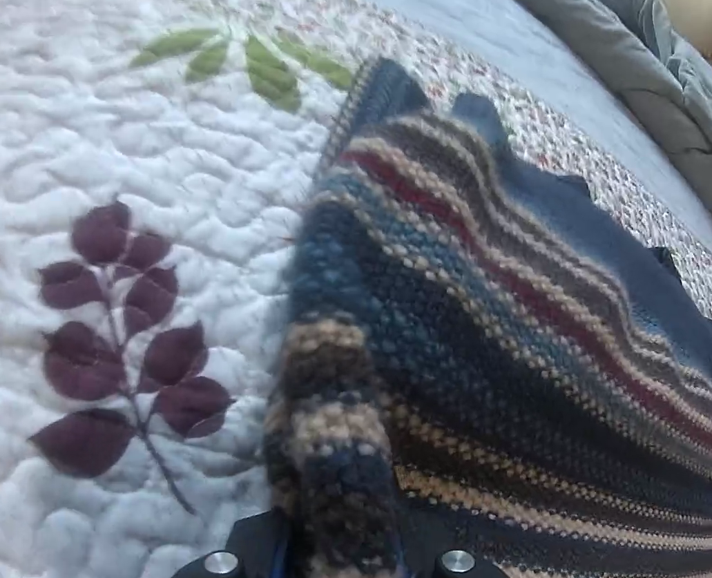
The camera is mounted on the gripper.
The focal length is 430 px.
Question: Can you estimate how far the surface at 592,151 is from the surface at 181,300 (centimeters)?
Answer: 42.0 centimeters

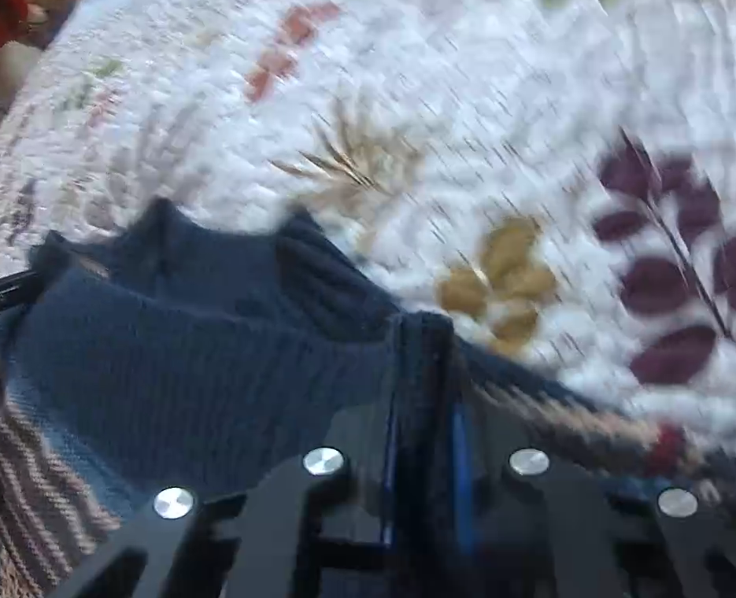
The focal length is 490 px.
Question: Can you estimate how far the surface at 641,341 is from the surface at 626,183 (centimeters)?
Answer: 5.6 centimeters

